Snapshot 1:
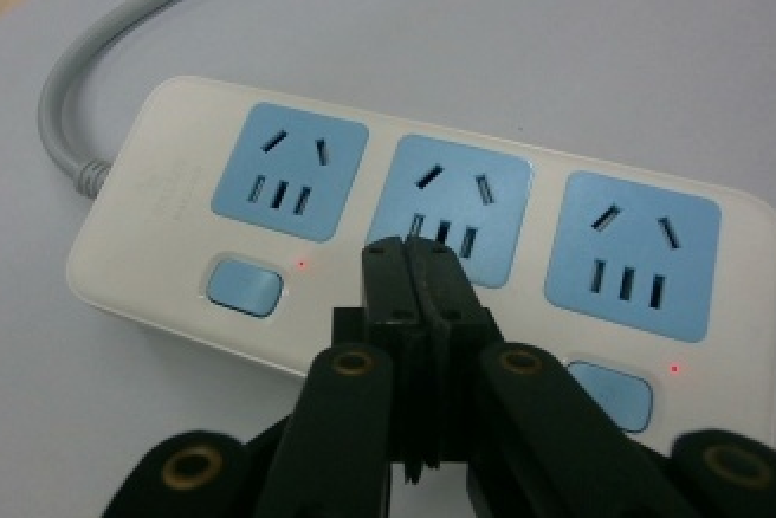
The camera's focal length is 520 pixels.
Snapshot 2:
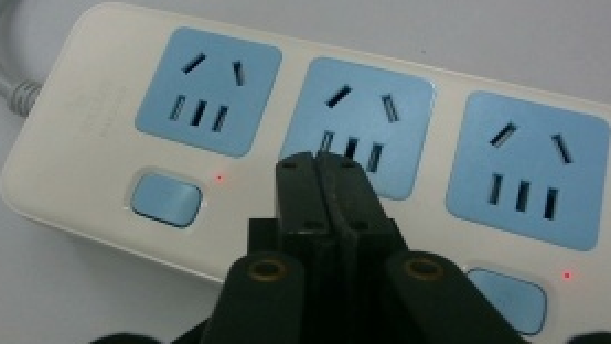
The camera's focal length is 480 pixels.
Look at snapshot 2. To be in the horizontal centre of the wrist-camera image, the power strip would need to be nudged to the left.
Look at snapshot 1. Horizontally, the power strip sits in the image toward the right.
